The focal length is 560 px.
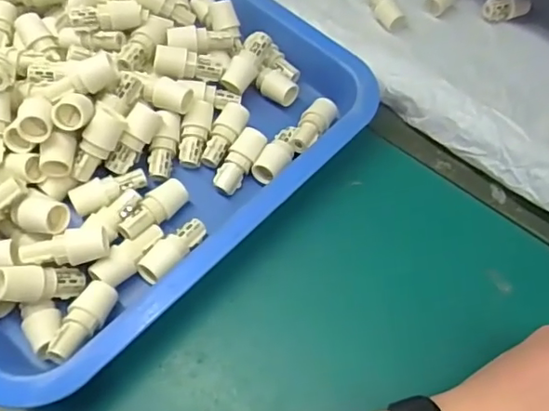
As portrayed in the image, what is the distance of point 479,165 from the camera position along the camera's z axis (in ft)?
1.364

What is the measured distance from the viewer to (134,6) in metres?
0.432

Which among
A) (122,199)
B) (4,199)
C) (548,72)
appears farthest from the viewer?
(548,72)

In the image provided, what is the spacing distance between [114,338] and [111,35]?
233mm

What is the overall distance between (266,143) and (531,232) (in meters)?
0.206

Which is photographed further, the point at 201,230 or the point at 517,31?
the point at 517,31

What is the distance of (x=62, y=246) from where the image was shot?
0.354 metres

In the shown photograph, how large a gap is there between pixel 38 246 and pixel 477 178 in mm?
315

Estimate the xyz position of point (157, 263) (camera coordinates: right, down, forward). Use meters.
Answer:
(-0.075, 0.037, 0.367)

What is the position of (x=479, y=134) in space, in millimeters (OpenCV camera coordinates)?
(155, -54, 412)

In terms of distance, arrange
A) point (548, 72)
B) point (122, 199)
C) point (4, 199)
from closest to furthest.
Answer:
point (4, 199) → point (122, 199) → point (548, 72)

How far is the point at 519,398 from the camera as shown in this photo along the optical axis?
0.891ft

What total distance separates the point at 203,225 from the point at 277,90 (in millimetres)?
127

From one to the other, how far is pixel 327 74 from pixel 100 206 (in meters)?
0.202

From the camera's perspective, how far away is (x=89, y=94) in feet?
1.312

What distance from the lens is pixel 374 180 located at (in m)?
0.426

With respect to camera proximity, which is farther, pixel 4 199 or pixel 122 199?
pixel 122 199

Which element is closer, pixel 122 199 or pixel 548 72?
pixel 122 199

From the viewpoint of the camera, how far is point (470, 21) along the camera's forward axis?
0.520m

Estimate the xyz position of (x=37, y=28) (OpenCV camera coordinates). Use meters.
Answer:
(-0.185, -0.139, 0.444)

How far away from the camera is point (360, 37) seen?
474 millimetres

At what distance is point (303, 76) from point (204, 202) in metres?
0.140

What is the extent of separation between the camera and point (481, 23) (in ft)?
1.697
